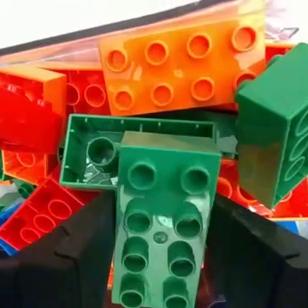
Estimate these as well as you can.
How far is it from the fingertips to the long green block located at x=162, y=217 (centimetres)? Format: JSON
Answer: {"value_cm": 1.7}
